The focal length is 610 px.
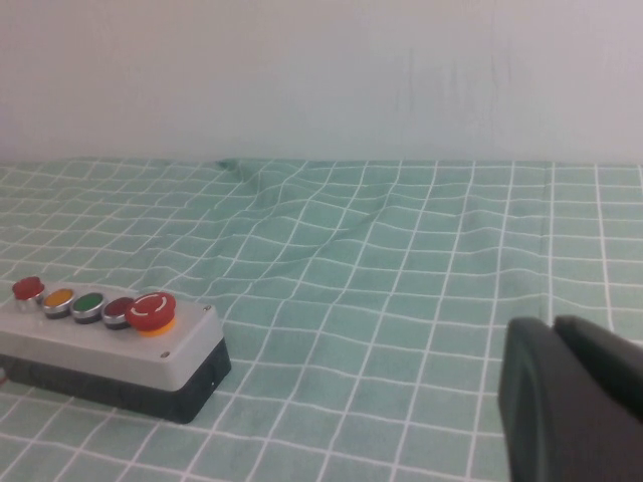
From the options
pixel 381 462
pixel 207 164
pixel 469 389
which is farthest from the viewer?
pixel 207 164

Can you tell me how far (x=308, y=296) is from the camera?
59.3 cm

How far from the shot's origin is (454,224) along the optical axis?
679 mm

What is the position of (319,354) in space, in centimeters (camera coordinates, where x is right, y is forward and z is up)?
(0.6, 51.7, -9.2)

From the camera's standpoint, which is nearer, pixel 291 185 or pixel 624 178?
pixel 624 178

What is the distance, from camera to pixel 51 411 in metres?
0.513

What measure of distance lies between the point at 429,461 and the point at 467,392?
7.1cm

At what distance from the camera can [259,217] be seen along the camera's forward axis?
0.759 metres

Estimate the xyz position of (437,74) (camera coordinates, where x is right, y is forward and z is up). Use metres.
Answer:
(0.155, 0.761, 0.216)

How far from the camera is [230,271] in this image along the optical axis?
26.16 inches

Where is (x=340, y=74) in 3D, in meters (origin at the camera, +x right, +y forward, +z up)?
(0.036, 0.807, 0.230)

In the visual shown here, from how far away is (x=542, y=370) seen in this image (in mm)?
81

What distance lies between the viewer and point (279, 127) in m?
0.885

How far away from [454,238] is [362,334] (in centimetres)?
18.3

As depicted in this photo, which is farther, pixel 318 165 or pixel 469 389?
pixel 318 165

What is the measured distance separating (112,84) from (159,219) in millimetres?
281

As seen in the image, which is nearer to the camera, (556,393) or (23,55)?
(556,393)

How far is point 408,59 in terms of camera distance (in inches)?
30.04

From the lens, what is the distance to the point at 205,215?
2.609 ft

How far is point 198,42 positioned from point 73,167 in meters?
0.329

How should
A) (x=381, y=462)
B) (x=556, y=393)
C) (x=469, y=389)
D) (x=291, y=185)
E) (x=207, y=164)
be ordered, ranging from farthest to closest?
(x=207, y=164)
(x=291, y=185)
(x=469, y=389)
(x=381, y=462)
(x=556, y=393)

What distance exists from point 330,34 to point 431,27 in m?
0.130

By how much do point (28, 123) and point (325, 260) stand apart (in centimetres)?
69.2
